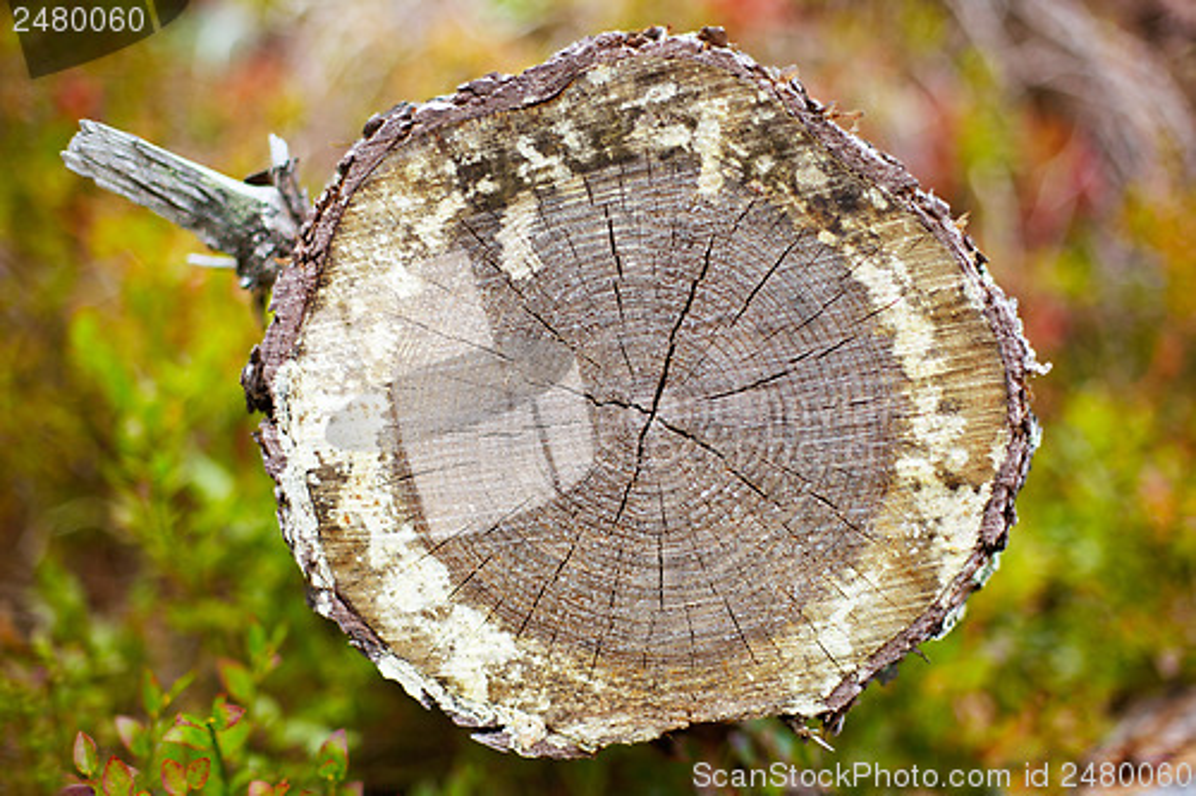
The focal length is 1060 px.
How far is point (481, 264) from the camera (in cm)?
32.0
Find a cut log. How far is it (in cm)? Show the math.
Pixel: (639, 402)
Edges: (252, 366), (1034, 438)
Span in pixels = √((1034 - 252)² + (438 - 366)²) = 785 px
Physical span ≈ 23.9 cm
Distance = focal length · physical span / span in pixels = 1060 · 23.9 / 785 = 32.3 cm
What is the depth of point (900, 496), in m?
0.33
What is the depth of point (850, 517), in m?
0.33
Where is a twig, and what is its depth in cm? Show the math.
Pixel: (202, 197)
Edges: (70, 144), (297, 237)
Span in pixels = √((297 - 70)² + (237 - 144)²) = 245 px
Physical span ≈ 8.4 cm
Distance = focal length · physical span / span in pixels = 1060 · 8.4 / 245 = 36.3 cm
